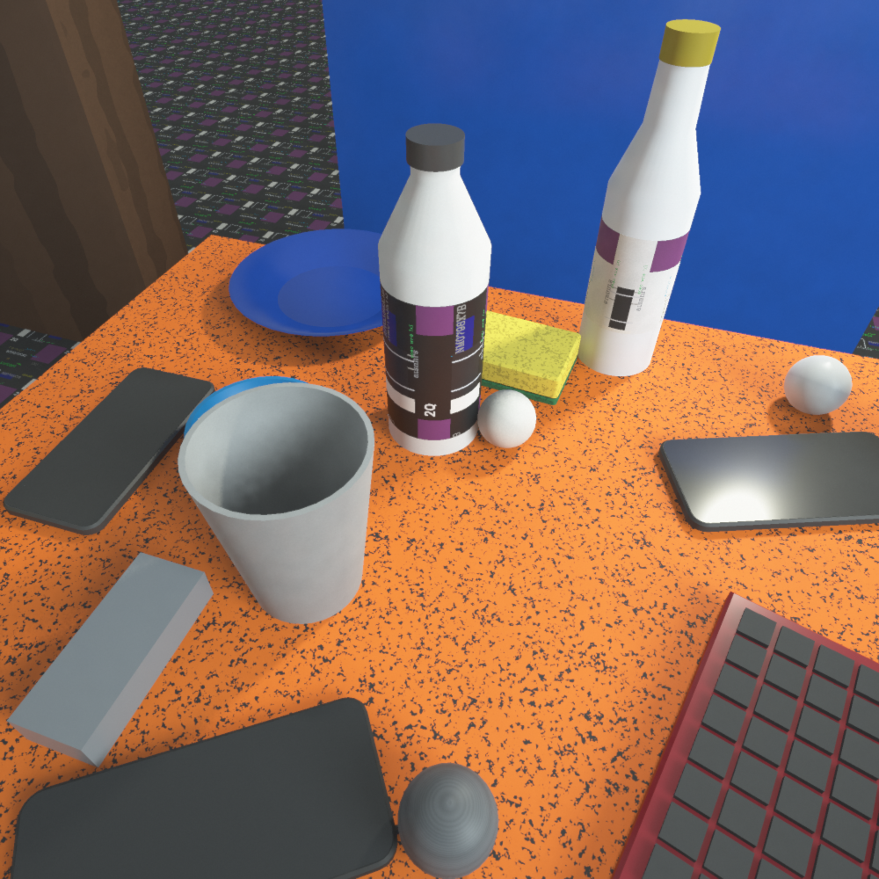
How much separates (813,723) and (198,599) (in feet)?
1.03

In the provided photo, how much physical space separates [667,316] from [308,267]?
1.756ft

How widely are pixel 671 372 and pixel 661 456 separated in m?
0.10

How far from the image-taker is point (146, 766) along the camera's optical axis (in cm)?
30.0

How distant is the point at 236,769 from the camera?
0.30 metres

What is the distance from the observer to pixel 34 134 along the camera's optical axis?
1.27 meters

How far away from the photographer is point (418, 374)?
0.40m

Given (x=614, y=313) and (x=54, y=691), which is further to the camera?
(x=614, y=313)

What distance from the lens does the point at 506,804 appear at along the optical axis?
0.976ft

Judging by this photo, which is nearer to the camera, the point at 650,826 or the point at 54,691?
the point at 650,826

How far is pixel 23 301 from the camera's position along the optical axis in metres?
1.63

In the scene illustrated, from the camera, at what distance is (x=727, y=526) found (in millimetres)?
403

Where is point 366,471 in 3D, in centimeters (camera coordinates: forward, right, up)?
(29.9, -3.3, -1.5)

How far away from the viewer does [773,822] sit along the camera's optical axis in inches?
10.95

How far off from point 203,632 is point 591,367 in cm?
33.8

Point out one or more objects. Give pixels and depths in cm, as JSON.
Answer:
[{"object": "bottle", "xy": [648, 210], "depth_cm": 42.1}]

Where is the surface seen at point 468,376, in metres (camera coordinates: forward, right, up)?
(0.413, 0.019, 0.039)

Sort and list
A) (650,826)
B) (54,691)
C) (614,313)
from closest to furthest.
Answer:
(650,826) → (54,691) → (614,313)
